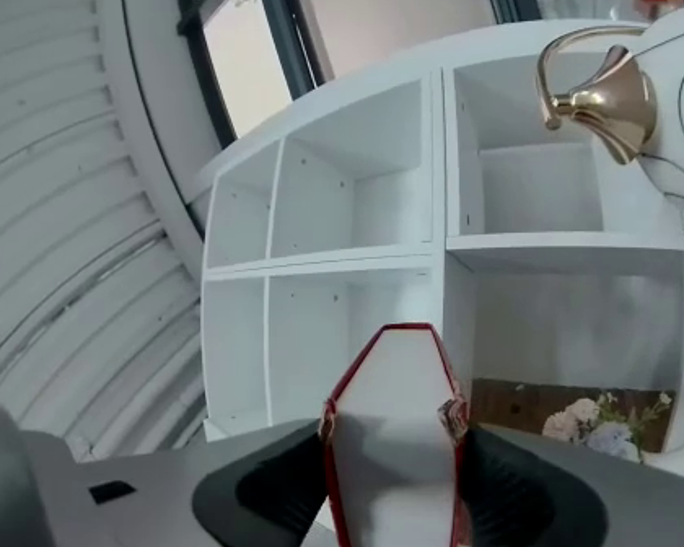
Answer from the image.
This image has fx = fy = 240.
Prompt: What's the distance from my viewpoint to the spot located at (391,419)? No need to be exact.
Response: From the look of it, the spot located at (391,419) is 8 cm from the camera.

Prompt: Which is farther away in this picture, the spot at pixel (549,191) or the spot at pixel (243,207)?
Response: Looking at the spot at pixel (549,191) and the spot at pixel (243,207), the one further back is the spot at pixel (243,207).

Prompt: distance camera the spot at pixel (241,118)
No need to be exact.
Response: Measured from the camera, the spot at pixel (241,118) is 139 cm away.

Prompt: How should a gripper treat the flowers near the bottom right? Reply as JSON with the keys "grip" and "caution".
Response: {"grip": "light, low on the stems if they can be reached", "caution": "avoid squeezing or crushing the blooms"}

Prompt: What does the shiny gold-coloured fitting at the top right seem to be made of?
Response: Polished metal, or a metallic finish

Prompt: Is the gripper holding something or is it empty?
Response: It is holding a pale, flat-faced object with red edges between its fingers.

